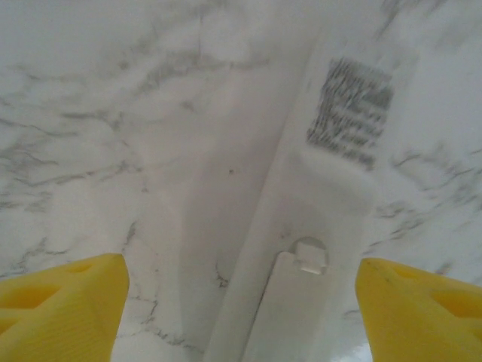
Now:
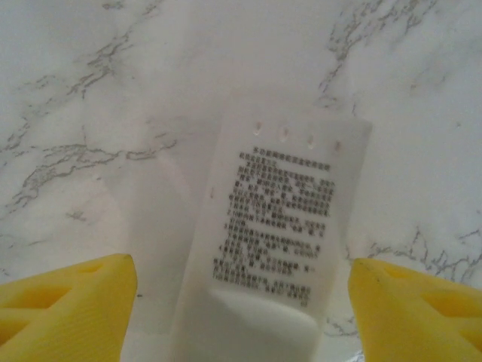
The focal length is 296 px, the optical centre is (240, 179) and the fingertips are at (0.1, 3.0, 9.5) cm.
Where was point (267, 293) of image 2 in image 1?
[344, 156]
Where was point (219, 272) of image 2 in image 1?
[312, 138]
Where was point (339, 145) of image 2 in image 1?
[398, 63]
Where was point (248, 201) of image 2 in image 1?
[335, 93]
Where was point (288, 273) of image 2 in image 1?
[361, 144]
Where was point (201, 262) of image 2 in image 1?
[298, 131]
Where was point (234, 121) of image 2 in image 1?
[328, 39]
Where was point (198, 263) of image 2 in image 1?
[295, 133]
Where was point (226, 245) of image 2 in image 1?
[317, 120]
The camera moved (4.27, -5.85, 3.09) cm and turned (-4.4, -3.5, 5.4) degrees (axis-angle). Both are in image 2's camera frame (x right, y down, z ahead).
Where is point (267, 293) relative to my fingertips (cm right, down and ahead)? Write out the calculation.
Same point in image 1: (344, 156)
Lens distortion: small
Without the rotation = (344, 156) rotated by (4.4, 3.5, -5.4) degrees = (362, 121)
Disparity in y = 121 - 293 = -172 px
Pixels from centre = 121 - 179 = -58 px
Depth = (focal length * move down - pixels from centre * move ahead) / disparity = (296 * (-5.85) - (-58) * 3.09) / (-172) = (-1731.6 - (-179.22)) / (-172) = -1552.38 / (-172) = 9.0 cm
Right of the camera = (x - centre x) * depth / focal length = (267 - 240) * 9.0 / 296 = 0.8 cm
Down from the camera = (y - centre y) * depth / focal length = (293 - 179) * 9.0 / 296 = 3.5 cm
Offset = (right, down, depth) - fingertips = (0.8, 3.5, 9.0) - (0.1, 3.0, 9.5) = (0.7, 0.5, -0.5) cm
Between the fingers? yes
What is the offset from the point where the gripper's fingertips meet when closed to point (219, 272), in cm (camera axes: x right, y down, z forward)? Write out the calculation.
Same point in image 1: (312, 138)
Lens distortion: small
Without the rotation = (312, 138) rotated by (4.4, 3.5, -5.4) degrees = (327, 106)
Disparity in y = 106 - 272 = -166 px
Pixels from centre = 106 - 179 = -73 px
Depth = (focal length * move down - pixels from centre * move ahead) / disparity = (296 * (-5.85) - (-73) * 3.09) / (-166) = (-1731.6 - (-225.57)) / (-166) = -1506.03 / (-166) = 9.1 cm
Right of the camera = (x - centre x) * depth / focal length = (219 - 240) * 9.1 / 296 = -0.6 cm
Down from the camera = (y - centre y) * depth / focal length = (272 - 179) * 9.1 / 296 = 2.9 cm
Offset = (right, down, depth) - fingertips = (-0.6, 2.9, 9.1) - (0.1, 3.0, 9.5) = (-0.7, -0.1, -0.4) cm
Between the fingers? yes
